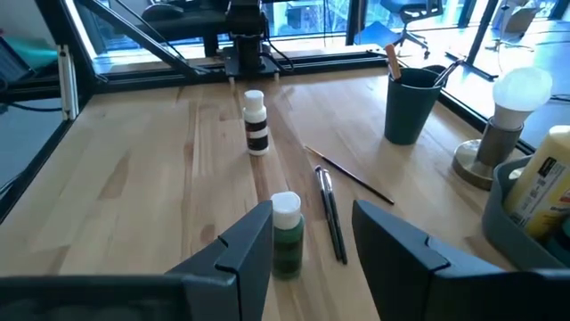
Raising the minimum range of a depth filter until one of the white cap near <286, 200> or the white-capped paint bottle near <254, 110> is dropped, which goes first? the white cap
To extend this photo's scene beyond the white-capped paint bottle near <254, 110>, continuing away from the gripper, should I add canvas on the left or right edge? left
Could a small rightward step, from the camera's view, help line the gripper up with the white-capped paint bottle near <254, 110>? no
